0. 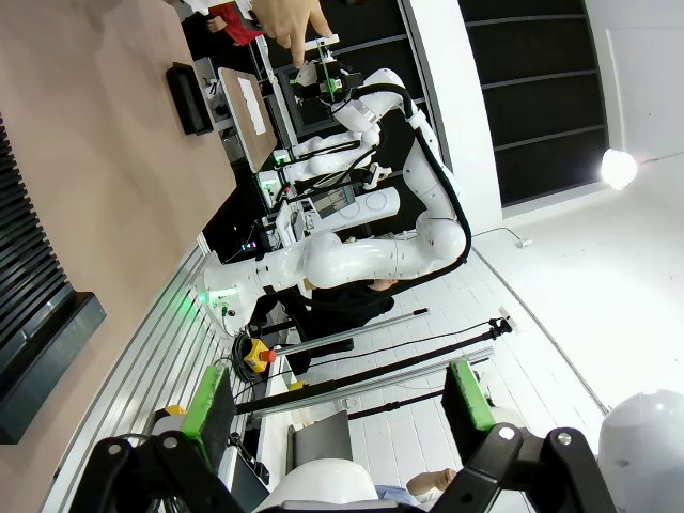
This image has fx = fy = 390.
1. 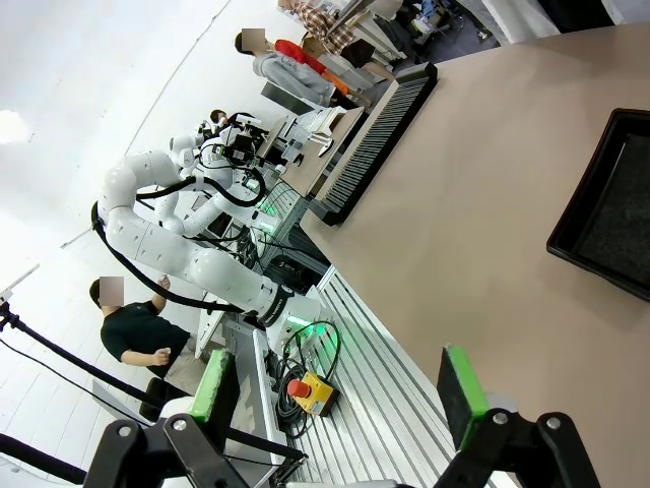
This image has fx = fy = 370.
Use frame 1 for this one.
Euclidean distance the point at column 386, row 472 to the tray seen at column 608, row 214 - 0.53 metres.
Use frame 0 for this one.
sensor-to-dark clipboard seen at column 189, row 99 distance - 0.81 metres.
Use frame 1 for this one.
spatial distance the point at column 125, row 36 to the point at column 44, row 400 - 4.70 metres.
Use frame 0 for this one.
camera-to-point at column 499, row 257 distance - 4.56 metres.
